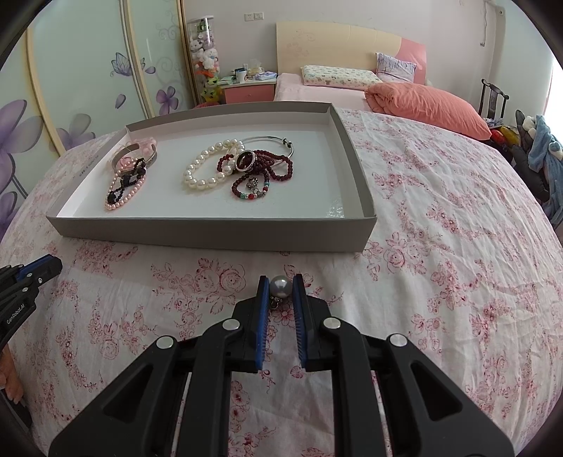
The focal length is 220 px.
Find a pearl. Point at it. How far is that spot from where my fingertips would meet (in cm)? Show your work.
Where the fingertips would meet: at (282, 288), depth: about 12.9 cm
Pearl: at (280, 286), depth: about 11.8 cm
Ahead = object depth - fingertip depth = 11.8 - 12.9 = -1.1 cm
Right of the fingertips: about -0.1 cm
Down from the fingertips: about -0.4 cm
Straight-line distance = sqrt(ahead^2 + right^2 + down^2) = sqrt((-1.1)^2 + (-0.1)^2 + (-0.4)^2) = 1.2 cm
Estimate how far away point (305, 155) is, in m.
0.214
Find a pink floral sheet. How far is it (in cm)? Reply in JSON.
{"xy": [460, 265], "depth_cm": 12.7}
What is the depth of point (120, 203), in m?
0.178
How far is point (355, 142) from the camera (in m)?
0.240
